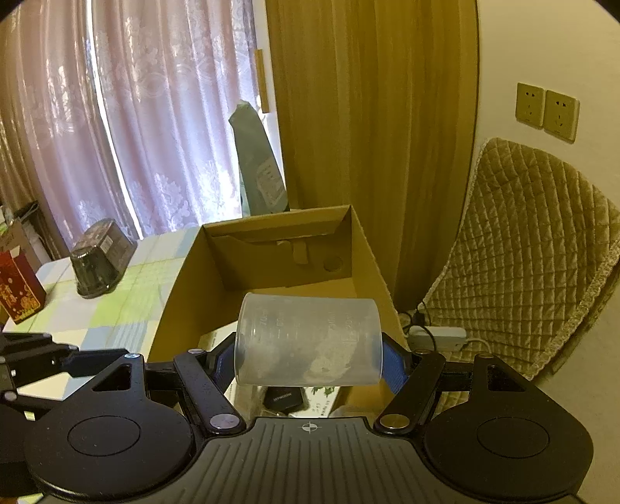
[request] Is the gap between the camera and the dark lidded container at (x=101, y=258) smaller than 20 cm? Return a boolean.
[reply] false
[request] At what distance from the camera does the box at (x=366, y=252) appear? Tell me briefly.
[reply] Around 31.1 cm.
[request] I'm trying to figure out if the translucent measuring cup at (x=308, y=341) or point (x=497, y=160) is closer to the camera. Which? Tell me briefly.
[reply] Should be the translucent measuring cup at (x=308, y=341).
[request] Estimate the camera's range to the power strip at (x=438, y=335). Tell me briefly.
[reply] About 64.9 cm.
